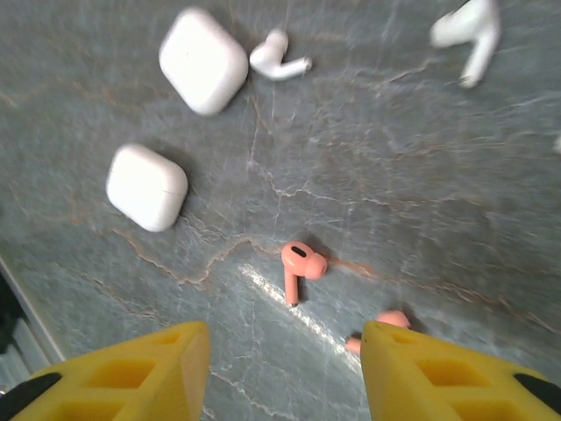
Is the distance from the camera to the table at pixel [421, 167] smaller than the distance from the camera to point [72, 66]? yep
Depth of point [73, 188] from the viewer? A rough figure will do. approx. 27cm
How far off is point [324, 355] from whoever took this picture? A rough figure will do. approx. 16cm
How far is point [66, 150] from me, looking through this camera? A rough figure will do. approx. 28cm
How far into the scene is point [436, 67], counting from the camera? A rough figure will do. approx. 15cm
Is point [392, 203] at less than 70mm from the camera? nope
